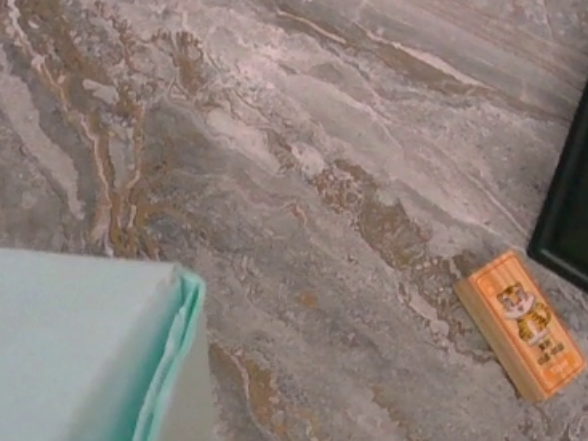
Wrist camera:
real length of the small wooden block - 5.9 cm.
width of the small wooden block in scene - 3.1 cm.
